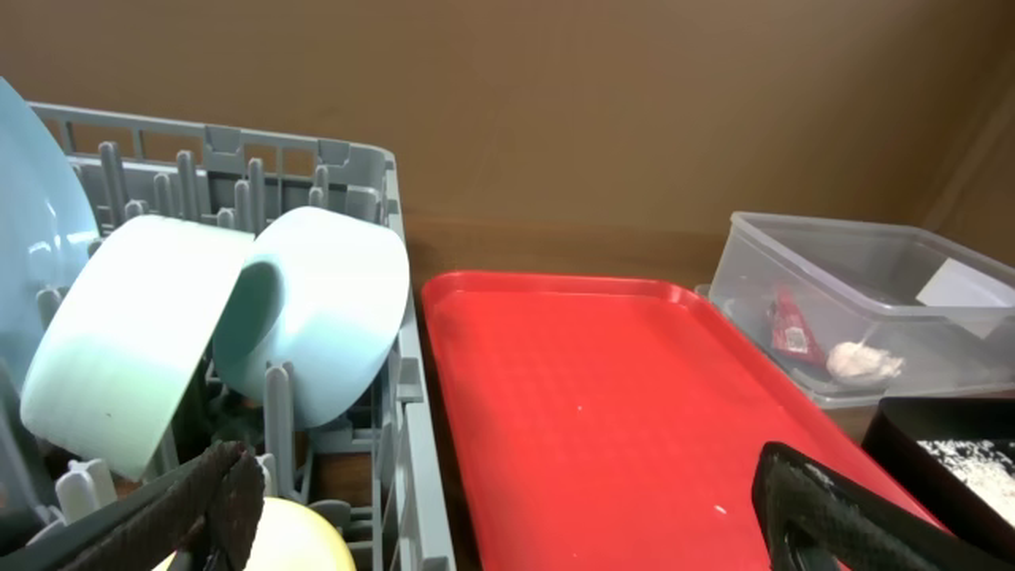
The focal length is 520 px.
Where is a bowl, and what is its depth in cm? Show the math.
Position in the image: (132, 325)
Edges: (73, 451), (181, 221)
Size in the image = √((181 - 73)² + (451 - 221)²) = 254 px
Real size ≈ 9.9 cm
Depth = focal length · real size / size in the image = 520 · 9.9 / 254 = 20.3 cm
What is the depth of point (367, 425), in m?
0.309
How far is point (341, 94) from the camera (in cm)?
53.9
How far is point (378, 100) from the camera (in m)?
0.552
